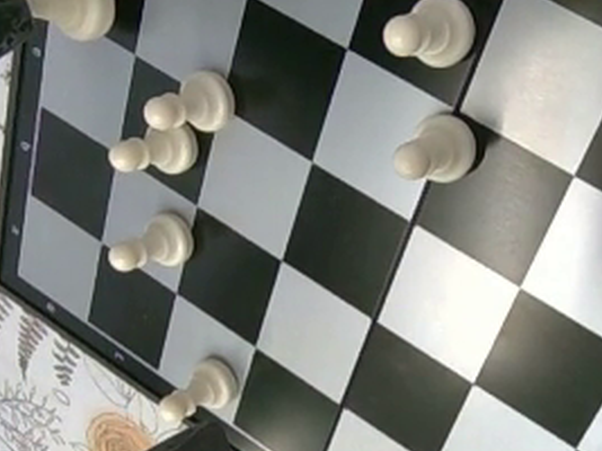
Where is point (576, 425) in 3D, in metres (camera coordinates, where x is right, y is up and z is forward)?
(0.069, -0.050, 0.212)

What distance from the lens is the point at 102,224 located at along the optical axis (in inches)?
11.57

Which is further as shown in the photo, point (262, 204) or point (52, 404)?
point (52, 404)

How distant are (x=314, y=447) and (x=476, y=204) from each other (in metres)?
0.098

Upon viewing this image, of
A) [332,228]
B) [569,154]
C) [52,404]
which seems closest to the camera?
[569,154]

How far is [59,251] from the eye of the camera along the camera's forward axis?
1.014 feet

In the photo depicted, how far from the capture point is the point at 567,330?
20.7 cm

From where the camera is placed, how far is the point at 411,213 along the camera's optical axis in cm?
22.5

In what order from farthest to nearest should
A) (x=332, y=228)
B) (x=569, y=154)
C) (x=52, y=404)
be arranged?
(x=52, y=404) > (x=332, y=228) > (x=569, y=154)

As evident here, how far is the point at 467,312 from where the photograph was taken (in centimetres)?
22.3

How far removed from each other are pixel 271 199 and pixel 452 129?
0.208ft

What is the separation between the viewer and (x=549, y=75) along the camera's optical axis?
0.640 ft

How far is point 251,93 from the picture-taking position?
0.805 ft

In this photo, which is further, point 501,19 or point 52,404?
point 52,404

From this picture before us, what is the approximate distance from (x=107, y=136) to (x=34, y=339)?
114 mm

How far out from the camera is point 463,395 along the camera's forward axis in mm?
230

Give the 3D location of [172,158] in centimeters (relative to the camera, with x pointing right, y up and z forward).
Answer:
(-3.5, 1.8, 25.9)

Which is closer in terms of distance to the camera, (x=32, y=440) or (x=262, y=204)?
(x=262, y=204)

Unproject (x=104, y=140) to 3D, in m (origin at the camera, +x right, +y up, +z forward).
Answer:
(-0.057, 0.024, 0.283)

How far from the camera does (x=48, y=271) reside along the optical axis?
31.6cm

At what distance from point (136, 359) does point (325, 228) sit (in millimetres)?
96

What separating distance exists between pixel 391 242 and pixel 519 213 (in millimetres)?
38
